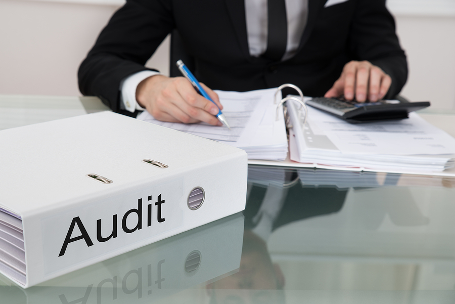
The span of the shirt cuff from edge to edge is 3 inches.
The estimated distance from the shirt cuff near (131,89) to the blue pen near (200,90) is 7 inches.
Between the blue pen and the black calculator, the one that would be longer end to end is the black calculator.
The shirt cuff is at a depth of 40 inches.
